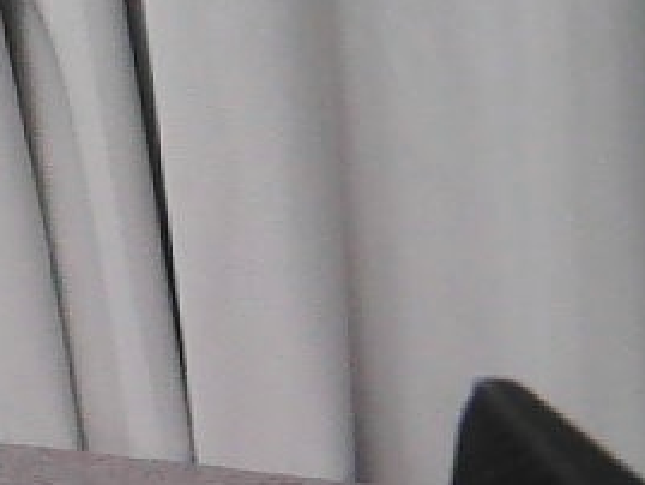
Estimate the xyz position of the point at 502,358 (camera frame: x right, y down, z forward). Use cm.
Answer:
(9.3, 6.0, 64.1)

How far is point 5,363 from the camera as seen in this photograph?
713 millimetres

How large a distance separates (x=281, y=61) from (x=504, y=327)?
0.181 metres

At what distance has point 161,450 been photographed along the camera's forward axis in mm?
701

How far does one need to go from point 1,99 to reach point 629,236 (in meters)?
0.348

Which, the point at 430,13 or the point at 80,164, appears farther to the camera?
the point at 80,164

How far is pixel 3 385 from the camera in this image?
719 mm

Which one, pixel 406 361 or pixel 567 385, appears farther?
pixel 406 361

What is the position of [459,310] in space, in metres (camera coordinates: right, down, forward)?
(0.072, 0.036, 0.646)

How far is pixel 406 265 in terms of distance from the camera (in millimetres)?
652

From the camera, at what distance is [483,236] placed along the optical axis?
625 mm

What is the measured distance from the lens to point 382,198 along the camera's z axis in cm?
64.4

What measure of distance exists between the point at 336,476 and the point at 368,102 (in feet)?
0.696

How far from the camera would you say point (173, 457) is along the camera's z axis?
27.63 inches

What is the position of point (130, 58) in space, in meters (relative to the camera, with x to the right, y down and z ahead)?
(-0.105, -0.101, 0.633)

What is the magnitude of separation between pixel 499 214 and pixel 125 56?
0.215m

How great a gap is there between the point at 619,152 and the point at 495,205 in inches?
2.70

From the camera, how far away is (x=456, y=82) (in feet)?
1.987

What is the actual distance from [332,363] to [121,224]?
0.141 metres

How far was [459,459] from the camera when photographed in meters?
0.118

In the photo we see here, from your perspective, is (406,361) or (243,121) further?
(406,361)
